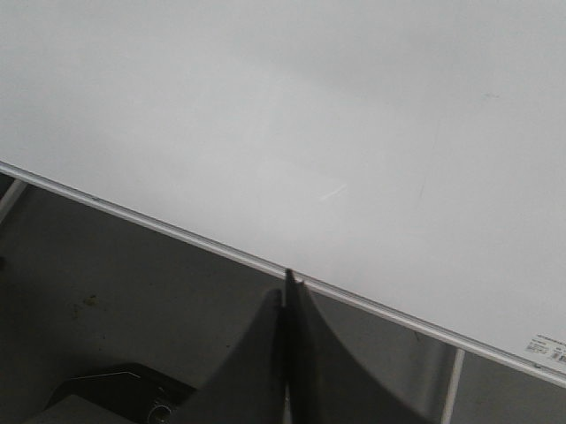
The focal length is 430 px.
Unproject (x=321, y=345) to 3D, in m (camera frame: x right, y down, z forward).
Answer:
(0.008, 0.027, 0.082)

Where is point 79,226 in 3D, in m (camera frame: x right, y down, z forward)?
(-0.576, 0.071, 1.256)

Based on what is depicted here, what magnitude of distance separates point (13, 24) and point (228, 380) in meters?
0.48

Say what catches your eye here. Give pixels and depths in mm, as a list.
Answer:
- small printed label (546, 347): 428 mm
- dark floor (106, 292): 1179 mm

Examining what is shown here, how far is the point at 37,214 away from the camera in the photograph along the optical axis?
1.27 metres

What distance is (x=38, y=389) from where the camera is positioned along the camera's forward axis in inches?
42.29

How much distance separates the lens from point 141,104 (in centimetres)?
43.4

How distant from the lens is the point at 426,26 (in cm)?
32.0

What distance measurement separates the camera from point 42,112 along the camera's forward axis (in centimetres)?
48.1

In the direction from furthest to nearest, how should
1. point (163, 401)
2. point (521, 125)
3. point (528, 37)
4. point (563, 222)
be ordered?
1. point (163, 401)
2. point (563, 222)
3. point (521, 125)
4. point (528, 37)

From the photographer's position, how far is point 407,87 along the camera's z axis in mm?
345

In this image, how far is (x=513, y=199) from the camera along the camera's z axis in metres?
0.36

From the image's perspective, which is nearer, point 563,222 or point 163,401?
point 563,222

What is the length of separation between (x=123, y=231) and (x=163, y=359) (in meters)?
0.38

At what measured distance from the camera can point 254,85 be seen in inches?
15.16

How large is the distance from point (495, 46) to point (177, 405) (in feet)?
2.95

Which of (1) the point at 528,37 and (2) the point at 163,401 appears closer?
(1) the point at 528,37

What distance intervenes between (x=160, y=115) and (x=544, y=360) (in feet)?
1.49
